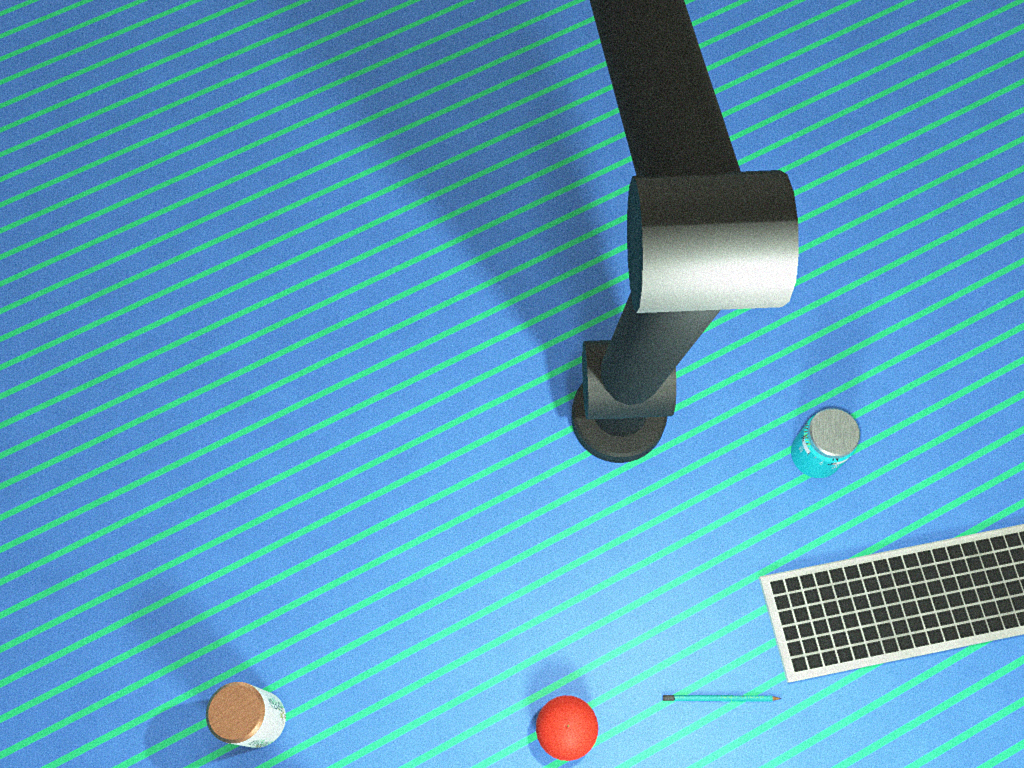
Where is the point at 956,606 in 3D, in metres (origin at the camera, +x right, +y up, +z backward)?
(0.546, -0.273, -1.374)

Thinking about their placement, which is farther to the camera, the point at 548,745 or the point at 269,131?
the point at 269,131

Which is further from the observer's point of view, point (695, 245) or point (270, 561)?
point (270, 561)

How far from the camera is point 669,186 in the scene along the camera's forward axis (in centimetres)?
74.6

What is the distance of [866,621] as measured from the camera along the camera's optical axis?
4.482 feet

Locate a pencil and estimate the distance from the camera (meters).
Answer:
(719,698), 1.347 meters

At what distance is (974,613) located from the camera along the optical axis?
53.86 inches

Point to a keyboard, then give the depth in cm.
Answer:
(897, 603), 137.6 cm

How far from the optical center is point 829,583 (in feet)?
4.542

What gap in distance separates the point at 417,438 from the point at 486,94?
540 mm

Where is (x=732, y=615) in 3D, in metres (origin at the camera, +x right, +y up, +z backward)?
(0.274, -0.287, -1.387)

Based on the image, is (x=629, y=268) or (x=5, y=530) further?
(x=5, y=530)

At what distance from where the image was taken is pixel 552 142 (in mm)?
1625

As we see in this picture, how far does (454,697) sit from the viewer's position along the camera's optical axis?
1.357m

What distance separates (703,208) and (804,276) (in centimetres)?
85.9

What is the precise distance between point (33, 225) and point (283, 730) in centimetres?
79.6

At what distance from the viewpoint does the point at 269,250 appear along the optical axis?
157.0 cm

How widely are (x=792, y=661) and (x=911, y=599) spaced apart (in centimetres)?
17.1

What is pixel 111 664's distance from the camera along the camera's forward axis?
137.5 centimetres
